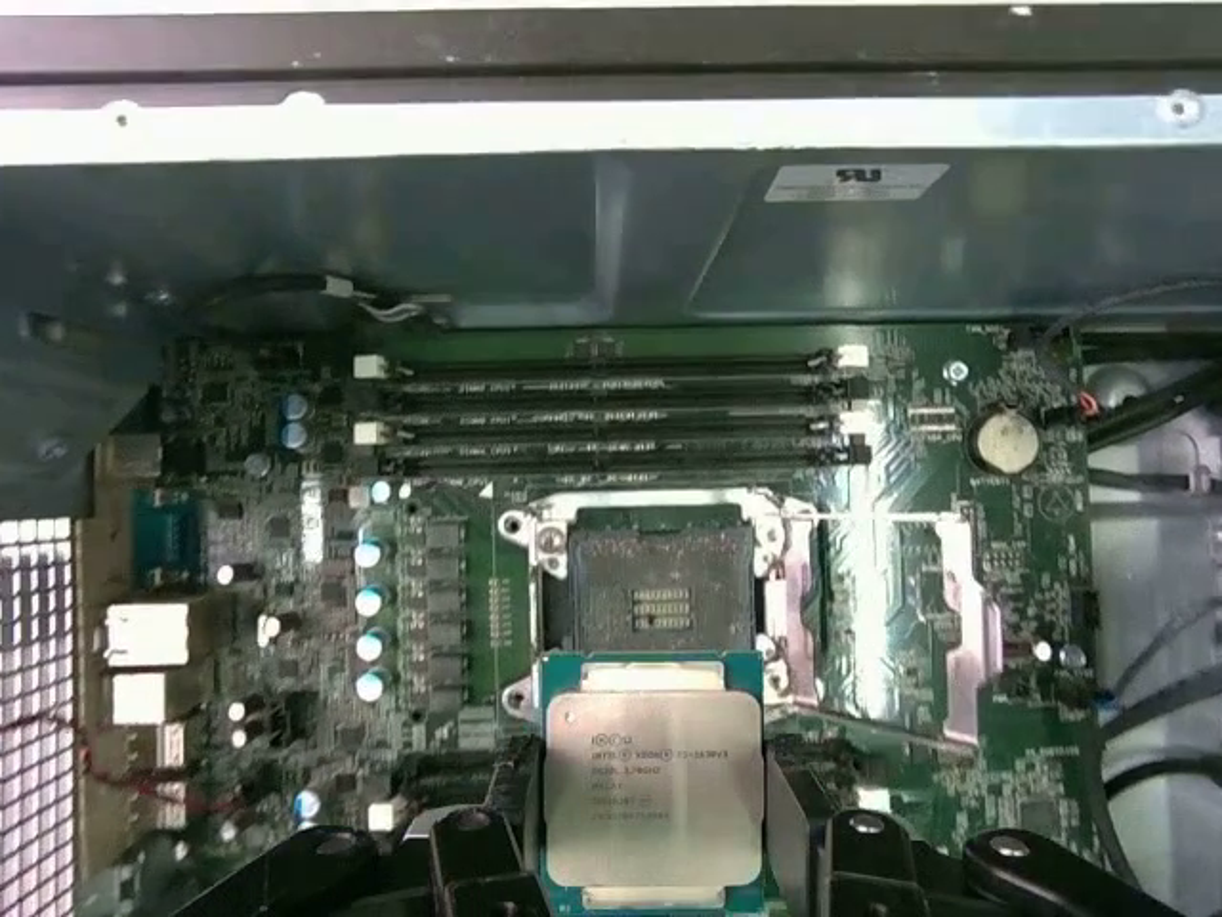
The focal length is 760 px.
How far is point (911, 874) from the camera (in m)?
0.096
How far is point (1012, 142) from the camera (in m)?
0.097
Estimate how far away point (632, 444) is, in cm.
24.3
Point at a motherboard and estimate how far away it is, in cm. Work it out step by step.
Position in the image: (422, 514)
Opposite edges: (132, 604), (1088, 585)
Span in the image = √((1088 - 132)² + (604 - 585)²) = 956 px
Real span ≈ 29.5 cm
Depth = focal length · real span / span in the image = 760 · 29.5 / 956 = 23.5 cm
